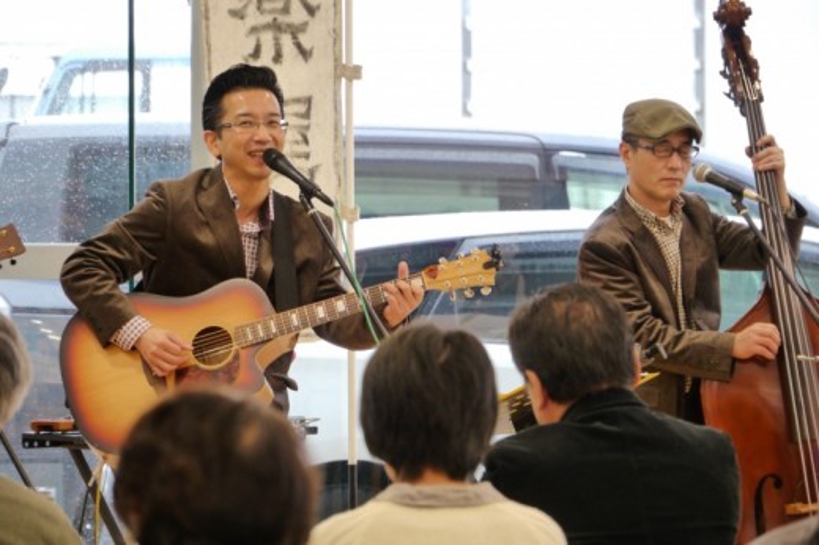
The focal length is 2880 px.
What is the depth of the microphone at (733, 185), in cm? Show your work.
Edge pixels: (692, 171), (766, 200)
True size across the line of sight ~ 20.3 cm
Size in pixels = sqrt((766 - 692)**2 + (200 - 171)**2) = 79 px
Distance = focal length * true size / size in pixels = 2880 * 20.3 / 79 = 740.1 cm
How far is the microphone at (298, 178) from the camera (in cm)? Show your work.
Edge pixels: (267, 149), (329, 206)
True size across the line of sight ~ 20.8 cm
Size in pixels = sqrt((329 - 267)**2 + (206 - 149)**2) = 84 px
Distance = focal length * true size / size in pixels = 2880 * 20.8 / 84 = 713.1 cm
